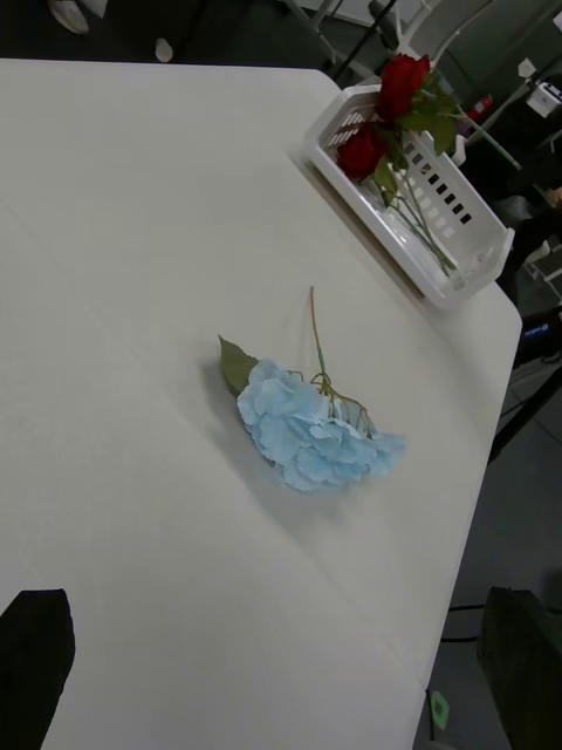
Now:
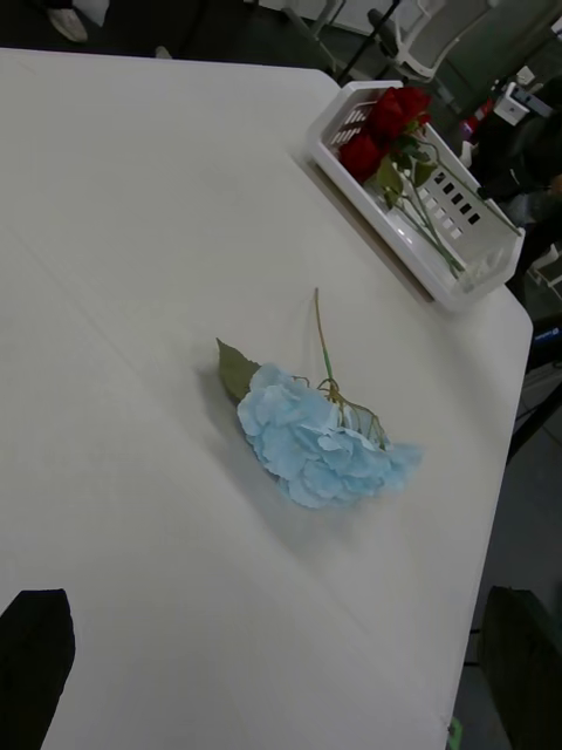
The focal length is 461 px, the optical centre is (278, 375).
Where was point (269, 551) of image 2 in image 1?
[265, 529]
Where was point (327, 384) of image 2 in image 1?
[320, 378]
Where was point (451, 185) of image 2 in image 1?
[444, 186]
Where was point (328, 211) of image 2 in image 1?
[324, 212]
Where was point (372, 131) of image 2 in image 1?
[370, 132]
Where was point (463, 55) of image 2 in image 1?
[464, 47]
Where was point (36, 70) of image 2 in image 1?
[49, 80]
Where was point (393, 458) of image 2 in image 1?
[379, 447]
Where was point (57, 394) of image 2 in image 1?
[75, 386]
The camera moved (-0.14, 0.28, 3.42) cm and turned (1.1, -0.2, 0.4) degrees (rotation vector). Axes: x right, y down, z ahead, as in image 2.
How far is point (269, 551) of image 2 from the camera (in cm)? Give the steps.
Same point in image 1: (265, 529)
Lens distortion: small
Without the rotation = (265, 529) rotated by (-1.1, 0.2, -0.4) degrees = (268, 539)
Parallax in y = 539 − 551 = -12 px
Pixels from centre = 539 − 375 = 164 px
Depth = (focal length × move down − pixels from centre × move ahead) / parallax = (461 × 0.28 − 164 × 3.42) / (-12) = (129.08 − 560.88) / (-12) = -431.8 / (-12) = 36.0 cm
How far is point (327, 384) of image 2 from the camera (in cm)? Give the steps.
Same point in image 1: (320, 378)
Lens distortion: small
Without the rotation = (320, 378) rotated by (-1.1, 0.2, -0.4) degrees = (322, 387)
Parallax in x = 322 − 327 = -5 px, too small to triangulate
Depth ≈ 48.9 cm
